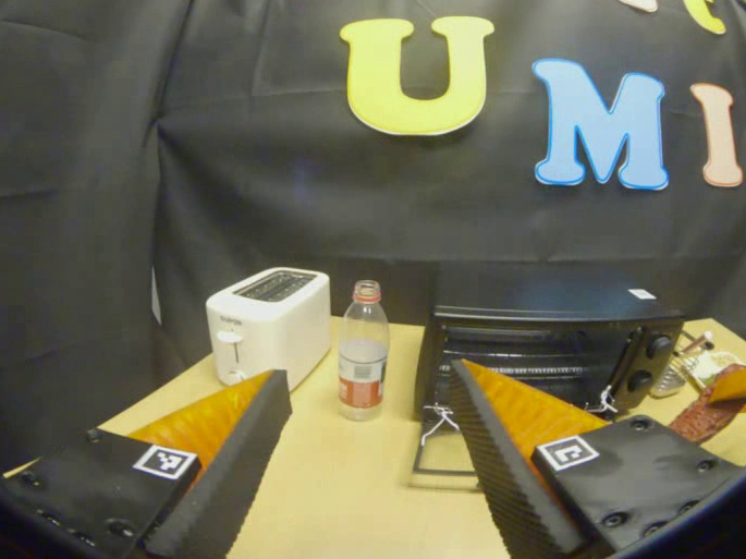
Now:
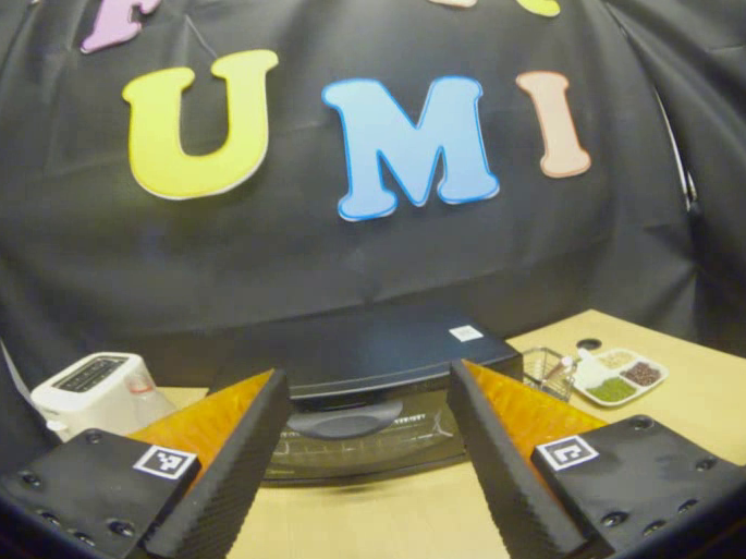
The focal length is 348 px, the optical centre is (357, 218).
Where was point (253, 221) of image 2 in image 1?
[460, 169]
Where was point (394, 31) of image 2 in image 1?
[590, 22]
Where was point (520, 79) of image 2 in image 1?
[694, 87]
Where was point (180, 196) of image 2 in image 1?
[396, 132]
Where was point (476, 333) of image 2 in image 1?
[649, 295]
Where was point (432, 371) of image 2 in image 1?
[622, 312]
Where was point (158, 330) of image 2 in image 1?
[344, 254]
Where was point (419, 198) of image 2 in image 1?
[603, 176]
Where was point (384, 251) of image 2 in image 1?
[565, 218]
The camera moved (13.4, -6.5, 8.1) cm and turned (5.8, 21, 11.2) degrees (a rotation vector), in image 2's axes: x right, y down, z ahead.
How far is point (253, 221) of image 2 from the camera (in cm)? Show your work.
Match in image 1: (460, 169)
Lens distortion: too large to triangulate
Depth by eye ≈ 66.0 cm
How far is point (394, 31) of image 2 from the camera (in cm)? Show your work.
Match in image 1: (590, 22)
Lens distortion: too large to triangulate
Depth by eye ≈ 72.6 cm
